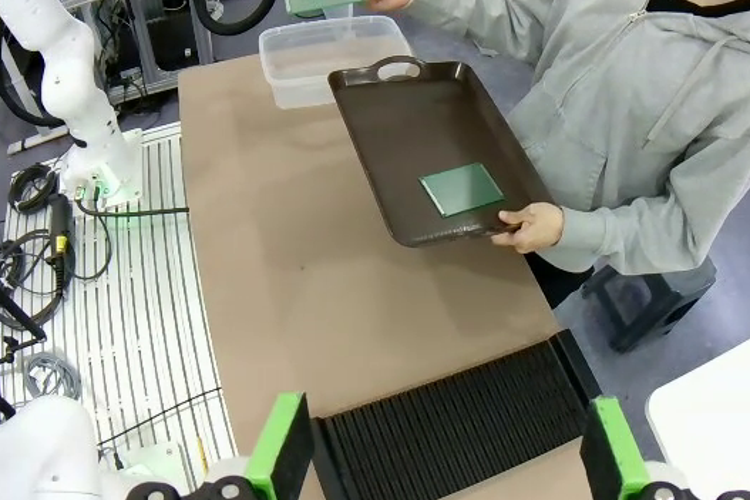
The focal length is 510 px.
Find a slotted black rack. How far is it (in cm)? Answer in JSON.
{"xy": [393, 453], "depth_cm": 73.9}
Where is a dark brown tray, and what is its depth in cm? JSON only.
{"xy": [429, 121], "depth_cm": 86.2}
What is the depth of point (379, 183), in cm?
76.3
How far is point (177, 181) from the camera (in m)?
1.084
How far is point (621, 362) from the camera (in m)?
1.897
